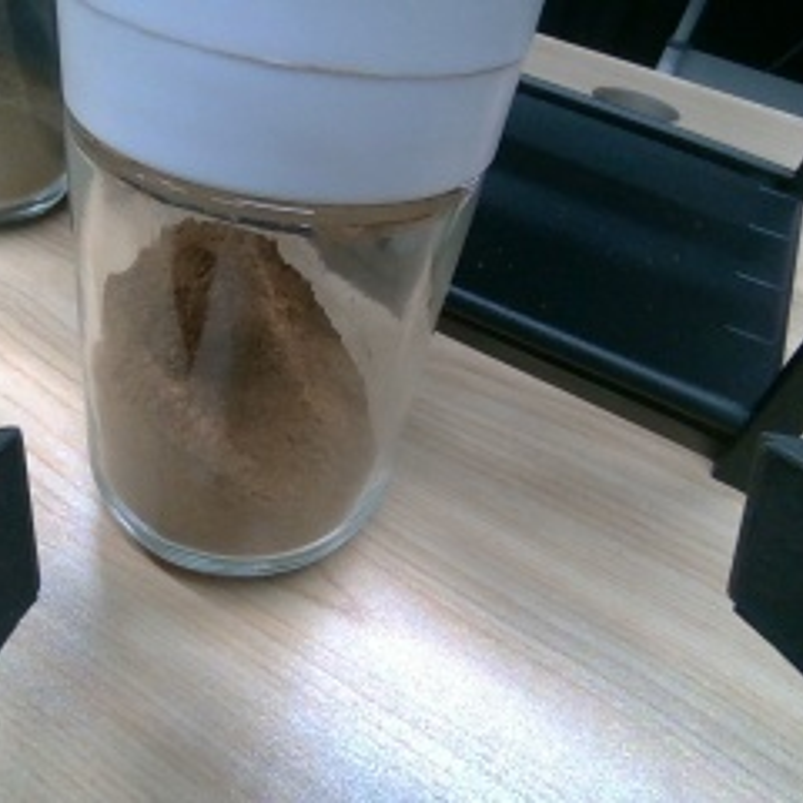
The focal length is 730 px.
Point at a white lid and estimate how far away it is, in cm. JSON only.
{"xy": [319, 102], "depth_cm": 7.4}
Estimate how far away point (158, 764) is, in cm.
11.4
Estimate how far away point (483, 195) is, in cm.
25.7
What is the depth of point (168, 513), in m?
0.125
